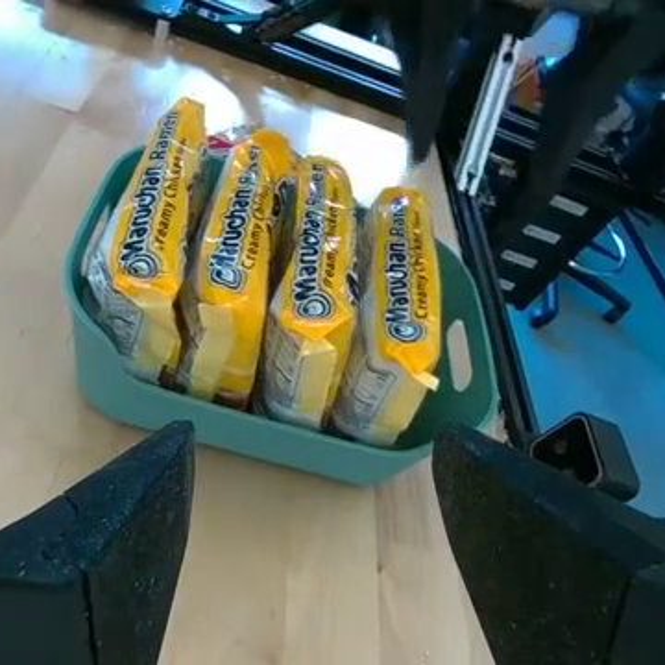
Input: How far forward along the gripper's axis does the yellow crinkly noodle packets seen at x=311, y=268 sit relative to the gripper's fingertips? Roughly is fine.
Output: About 6 inches.
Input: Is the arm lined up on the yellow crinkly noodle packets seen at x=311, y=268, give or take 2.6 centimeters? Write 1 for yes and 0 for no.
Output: 1
